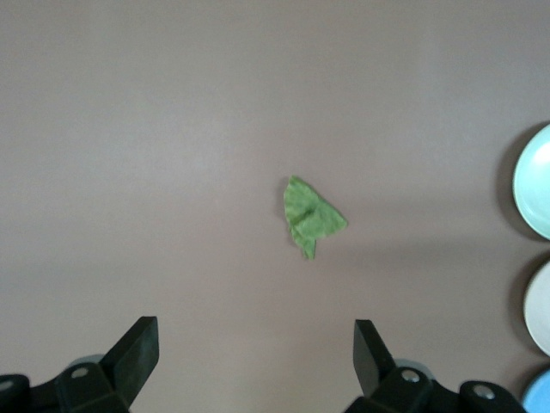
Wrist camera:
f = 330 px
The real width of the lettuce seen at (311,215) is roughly 0.098 m.
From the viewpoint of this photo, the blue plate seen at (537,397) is 0.564 m away.
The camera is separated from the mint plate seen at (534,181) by 0.529 m.
